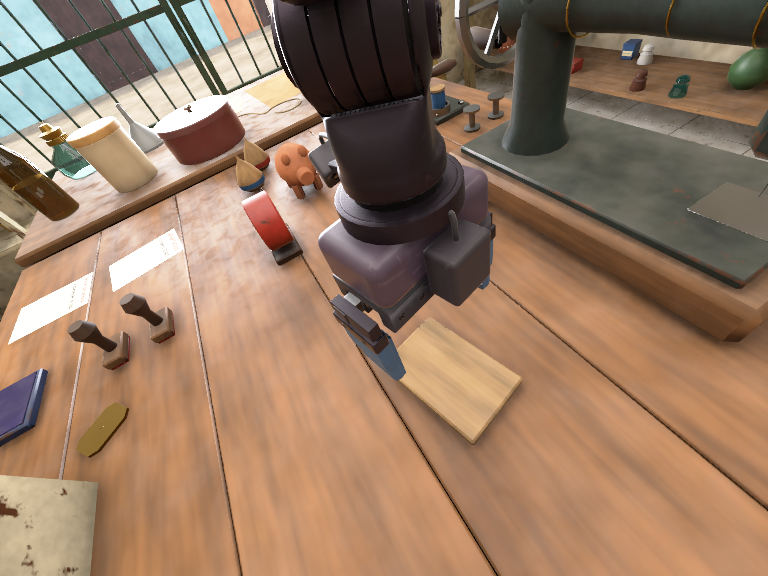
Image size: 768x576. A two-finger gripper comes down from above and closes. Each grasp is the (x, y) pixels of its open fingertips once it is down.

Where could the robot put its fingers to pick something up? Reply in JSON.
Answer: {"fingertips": [[80, 347], [113, 328]]}

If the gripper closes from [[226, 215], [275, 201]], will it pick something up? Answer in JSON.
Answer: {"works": false, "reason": "slips"}

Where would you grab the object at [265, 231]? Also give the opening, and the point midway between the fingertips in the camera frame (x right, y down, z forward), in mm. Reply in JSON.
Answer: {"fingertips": [[248, 229], [285, 210]], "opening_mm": 61, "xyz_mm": [-177, -103, 494]}

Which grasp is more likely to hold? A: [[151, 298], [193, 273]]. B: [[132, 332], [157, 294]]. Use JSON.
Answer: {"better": "B", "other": "misses"}

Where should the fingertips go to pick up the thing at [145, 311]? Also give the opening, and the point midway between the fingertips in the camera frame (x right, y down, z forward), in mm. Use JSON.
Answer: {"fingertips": [[129, 320], [161, 303]], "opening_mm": 47, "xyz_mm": [-338, 34, 462]}

